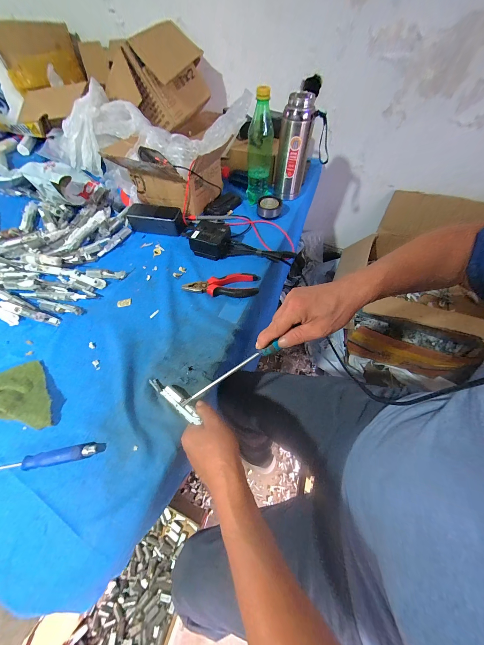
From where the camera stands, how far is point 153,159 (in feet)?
1.969

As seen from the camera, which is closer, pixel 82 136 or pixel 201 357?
pixel 201 357

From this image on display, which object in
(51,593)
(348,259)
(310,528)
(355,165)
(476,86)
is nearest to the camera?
(51,593)

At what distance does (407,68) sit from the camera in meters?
0.647

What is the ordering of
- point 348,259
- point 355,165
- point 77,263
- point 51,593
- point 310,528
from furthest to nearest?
point 348,259, point 355,165, point 77,263, point 310,528, point 51,593

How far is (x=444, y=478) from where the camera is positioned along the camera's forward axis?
24.8 centimetres

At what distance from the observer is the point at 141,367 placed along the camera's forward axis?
38.5cm

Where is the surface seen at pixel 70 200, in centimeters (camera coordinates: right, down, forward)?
(-48.2, -34.3, 64.1)

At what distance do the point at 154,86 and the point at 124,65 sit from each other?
7.6 cm

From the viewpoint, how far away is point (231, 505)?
23.6 centimetres

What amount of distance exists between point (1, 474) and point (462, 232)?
0.721 m

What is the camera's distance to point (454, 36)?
571mm

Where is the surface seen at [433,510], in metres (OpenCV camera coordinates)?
(0.207, 0.204, 0.246)

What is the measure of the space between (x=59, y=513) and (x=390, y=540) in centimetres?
40.8

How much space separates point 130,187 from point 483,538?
2.793 ft

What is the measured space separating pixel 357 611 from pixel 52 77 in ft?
4.677

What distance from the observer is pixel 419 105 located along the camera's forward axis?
67.0 centimetres

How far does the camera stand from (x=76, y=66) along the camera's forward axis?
77.3 centimetres

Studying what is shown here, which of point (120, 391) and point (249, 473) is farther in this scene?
point (249, 473)

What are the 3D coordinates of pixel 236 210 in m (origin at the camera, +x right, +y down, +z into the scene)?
(-0.016, -0.312, 0.634)

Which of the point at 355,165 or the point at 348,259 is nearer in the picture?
the point at 355,165

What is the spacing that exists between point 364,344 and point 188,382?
0.817 meters

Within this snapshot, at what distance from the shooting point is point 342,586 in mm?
316
